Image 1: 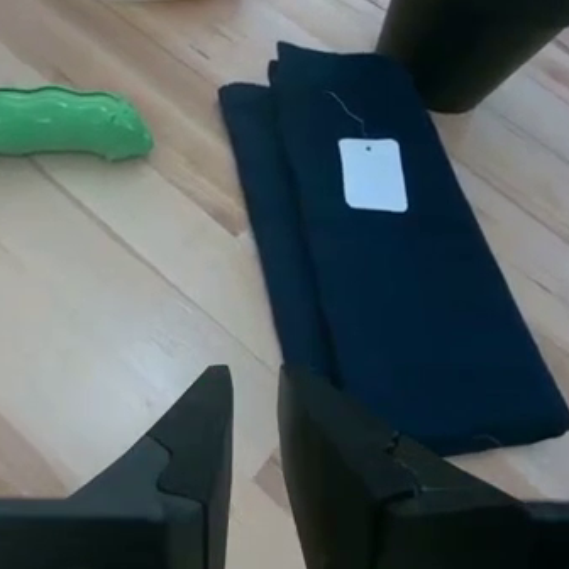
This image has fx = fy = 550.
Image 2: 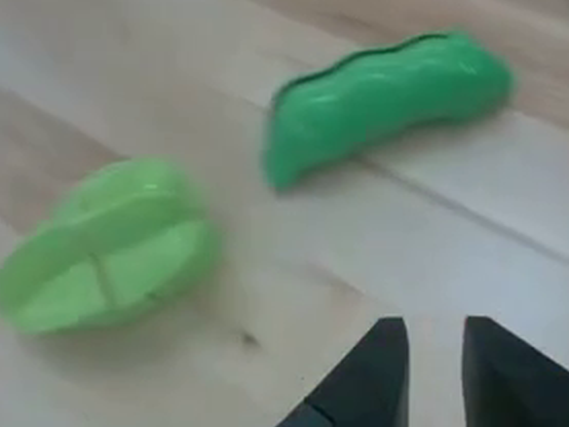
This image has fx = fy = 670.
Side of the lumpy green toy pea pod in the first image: left.
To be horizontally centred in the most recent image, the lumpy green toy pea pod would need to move left.
